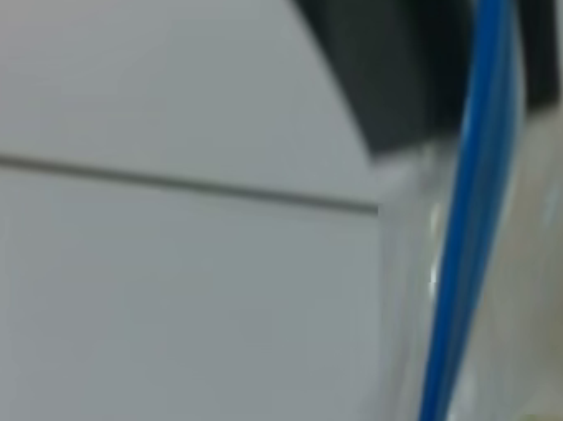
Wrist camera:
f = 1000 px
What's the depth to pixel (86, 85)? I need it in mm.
573
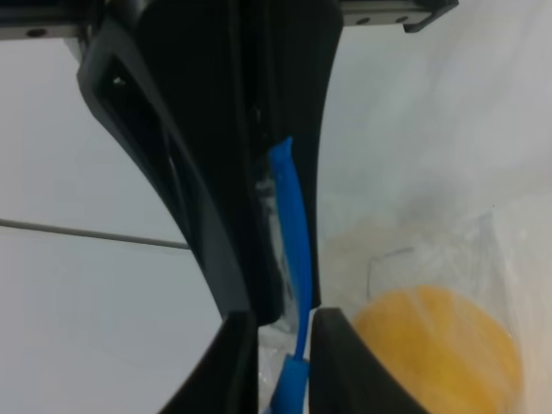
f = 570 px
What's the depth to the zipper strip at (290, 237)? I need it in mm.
107
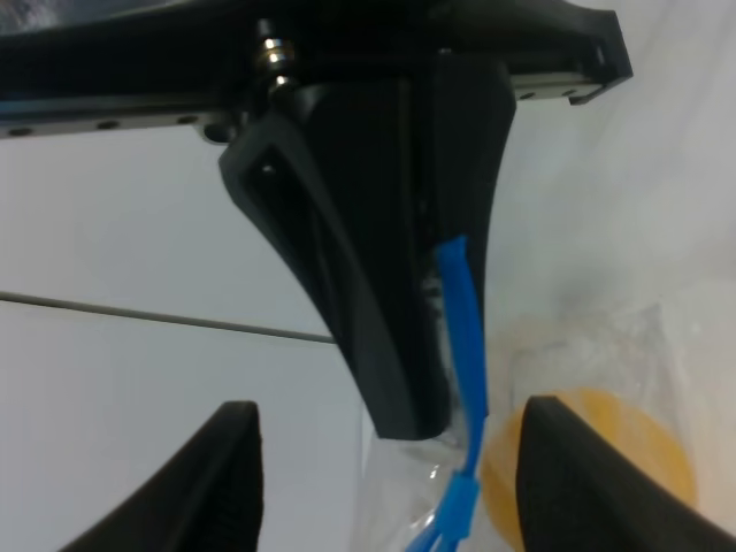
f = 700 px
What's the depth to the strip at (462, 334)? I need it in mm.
118
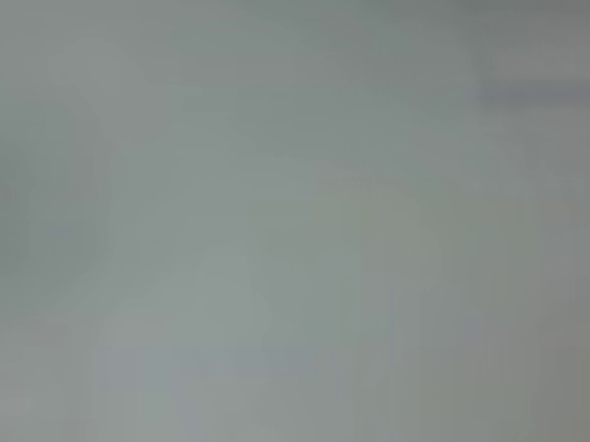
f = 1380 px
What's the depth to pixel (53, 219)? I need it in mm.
430
